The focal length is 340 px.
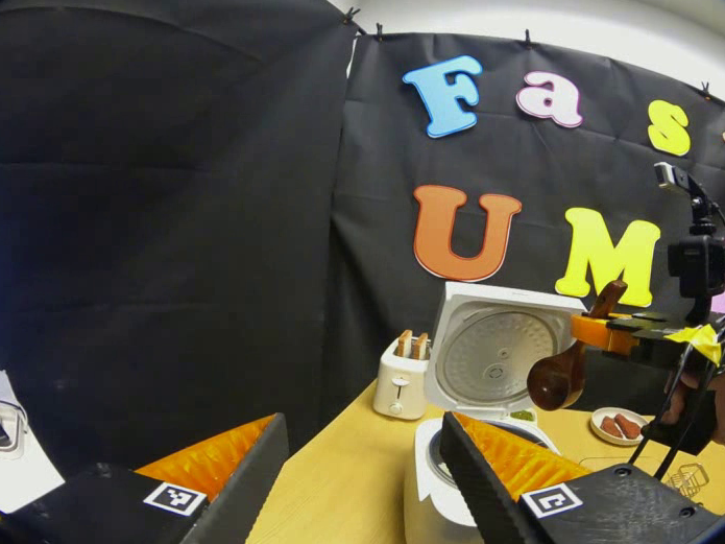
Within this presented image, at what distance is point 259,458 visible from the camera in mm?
102

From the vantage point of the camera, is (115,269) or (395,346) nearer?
(115,269)

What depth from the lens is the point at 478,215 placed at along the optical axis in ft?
2.966

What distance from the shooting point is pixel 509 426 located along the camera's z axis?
0.439 metres

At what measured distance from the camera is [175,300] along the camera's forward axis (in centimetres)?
64.5

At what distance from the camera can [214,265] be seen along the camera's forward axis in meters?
0.711

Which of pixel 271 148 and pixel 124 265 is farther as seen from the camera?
pixel 271 148

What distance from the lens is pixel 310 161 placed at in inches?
34.63

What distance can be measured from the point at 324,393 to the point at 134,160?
93.3cm

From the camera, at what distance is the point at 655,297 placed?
2.342ft

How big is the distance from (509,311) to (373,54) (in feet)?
3.544

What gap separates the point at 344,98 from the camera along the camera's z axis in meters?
0.937

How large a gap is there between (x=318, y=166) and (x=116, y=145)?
569mm

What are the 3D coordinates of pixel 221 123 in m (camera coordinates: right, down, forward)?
(-0.324, -0.382, 0.641)

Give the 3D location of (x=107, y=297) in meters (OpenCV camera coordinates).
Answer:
(-0.511, 0.055, 0.522)

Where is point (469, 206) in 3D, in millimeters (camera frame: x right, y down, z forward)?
(309, -216, 908)

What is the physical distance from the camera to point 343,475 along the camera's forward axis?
1.531 feet

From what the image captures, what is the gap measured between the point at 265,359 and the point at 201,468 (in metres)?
0.833

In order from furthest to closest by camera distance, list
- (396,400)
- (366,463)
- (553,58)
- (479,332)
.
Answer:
(553,58), (396,400), (366,463), (479,332)

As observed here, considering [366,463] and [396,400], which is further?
[396,400]

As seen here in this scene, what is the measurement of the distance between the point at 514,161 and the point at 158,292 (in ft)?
3.311

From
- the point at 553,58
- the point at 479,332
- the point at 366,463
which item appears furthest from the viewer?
the point at 553,58

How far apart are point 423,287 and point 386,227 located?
227 mm
